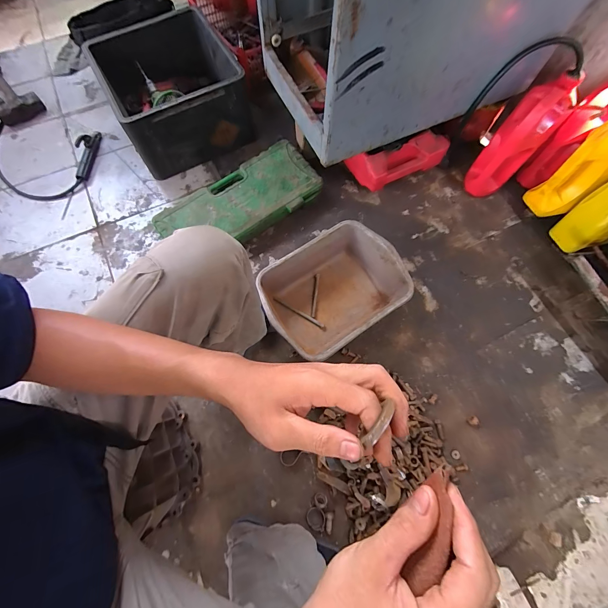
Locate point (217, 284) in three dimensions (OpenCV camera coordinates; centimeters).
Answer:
(-10.4, -2.3, 34.9)

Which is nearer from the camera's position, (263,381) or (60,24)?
(263,381)

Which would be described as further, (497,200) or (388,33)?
(497,200)

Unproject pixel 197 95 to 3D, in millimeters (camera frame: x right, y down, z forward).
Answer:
(-293, -569, 783)

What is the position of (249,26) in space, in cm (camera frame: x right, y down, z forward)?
(-21.6, -108.5, 112.8)

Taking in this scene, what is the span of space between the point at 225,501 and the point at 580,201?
3.852ft

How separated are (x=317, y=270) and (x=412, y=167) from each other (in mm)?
433

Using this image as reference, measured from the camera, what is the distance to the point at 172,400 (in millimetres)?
709

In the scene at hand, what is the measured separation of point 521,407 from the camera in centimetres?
74.4

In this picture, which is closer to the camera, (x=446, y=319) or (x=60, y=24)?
(x=446, y=319)

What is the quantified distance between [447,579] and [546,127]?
3.123ft

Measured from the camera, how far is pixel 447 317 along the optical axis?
82.8 centimetres

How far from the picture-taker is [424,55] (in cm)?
59.2

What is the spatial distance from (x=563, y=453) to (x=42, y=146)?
1751 millimetres

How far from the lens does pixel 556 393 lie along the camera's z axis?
75.9cm

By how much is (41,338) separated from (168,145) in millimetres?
791

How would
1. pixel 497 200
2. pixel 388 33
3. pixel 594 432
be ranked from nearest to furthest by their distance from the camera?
pixel 388 33, pixel 594 432, pixel 497 200

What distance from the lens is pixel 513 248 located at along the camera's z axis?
0.89 m

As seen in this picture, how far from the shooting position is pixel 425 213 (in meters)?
0.93

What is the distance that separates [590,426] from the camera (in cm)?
72.9

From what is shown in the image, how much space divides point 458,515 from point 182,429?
2.119ft

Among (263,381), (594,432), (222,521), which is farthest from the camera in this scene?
(594,432)

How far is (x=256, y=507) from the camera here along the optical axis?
66.1 cm
